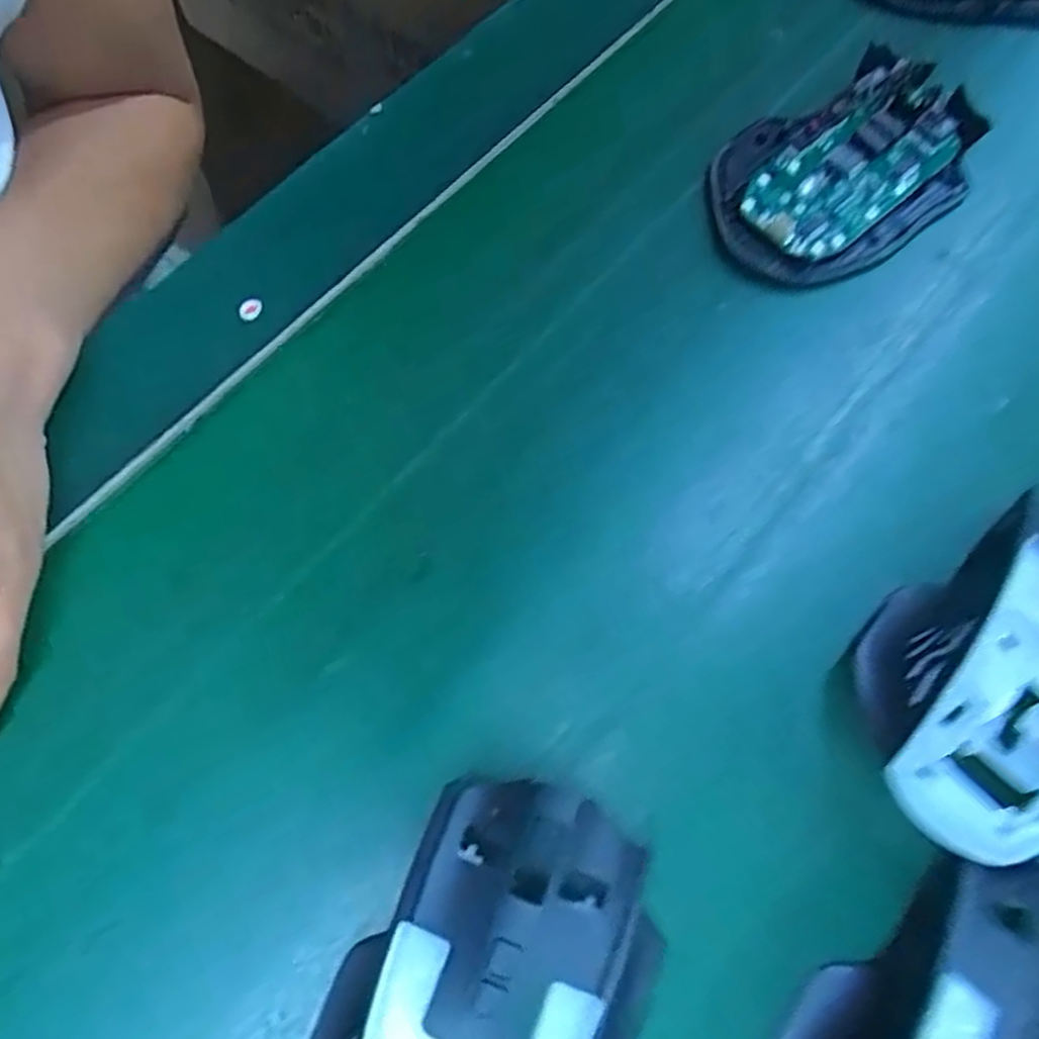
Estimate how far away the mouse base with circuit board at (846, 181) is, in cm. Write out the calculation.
Opposite edges: (719, 251), (963, 89)
Physical size ≈ 11.2 cm
Size in the image = sqrt((963 - 719)^2 + (251 - 89)^2) = 293 px
Focal length ≈ 790 px
Distance = focal length * physical size / size in the image = 790 * 11.2 / 293 = 30.2 cm
